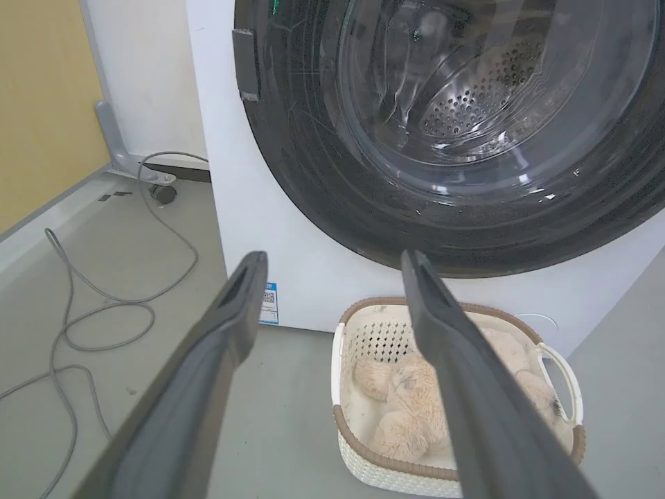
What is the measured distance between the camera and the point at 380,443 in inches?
17.72

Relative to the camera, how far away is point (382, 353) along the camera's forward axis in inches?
22.58

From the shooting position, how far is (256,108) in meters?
0.348

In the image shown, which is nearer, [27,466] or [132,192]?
[27,466]

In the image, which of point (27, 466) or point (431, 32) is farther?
point (27, 466)

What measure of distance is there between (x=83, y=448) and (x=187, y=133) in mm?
801

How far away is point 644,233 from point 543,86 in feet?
0.785

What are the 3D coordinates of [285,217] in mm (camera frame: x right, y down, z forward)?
(-66, -45, 473)

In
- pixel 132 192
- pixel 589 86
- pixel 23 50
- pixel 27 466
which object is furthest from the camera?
pixel 132 192

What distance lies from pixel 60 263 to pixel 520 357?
95.9 centimetres

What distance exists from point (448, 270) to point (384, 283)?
11.0cm

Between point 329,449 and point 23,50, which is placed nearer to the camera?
point 329,449

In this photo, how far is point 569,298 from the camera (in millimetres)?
505

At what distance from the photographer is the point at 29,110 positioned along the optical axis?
0.729 meters

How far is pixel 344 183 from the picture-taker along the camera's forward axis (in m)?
0.406

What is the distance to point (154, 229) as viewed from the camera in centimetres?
90.5

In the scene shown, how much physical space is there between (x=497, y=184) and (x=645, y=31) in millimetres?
207

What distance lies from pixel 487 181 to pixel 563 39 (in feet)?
0.565

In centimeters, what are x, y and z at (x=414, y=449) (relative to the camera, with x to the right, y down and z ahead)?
(10.7, 26.2, 44.3)

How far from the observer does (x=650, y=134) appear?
0.332m

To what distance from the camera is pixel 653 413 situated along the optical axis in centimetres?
56.2

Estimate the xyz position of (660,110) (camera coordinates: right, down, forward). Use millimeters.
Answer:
(337, -143, 319)

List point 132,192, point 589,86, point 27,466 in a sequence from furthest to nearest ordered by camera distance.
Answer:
1. point 132,192
2. point 27,466
3. point 589,86
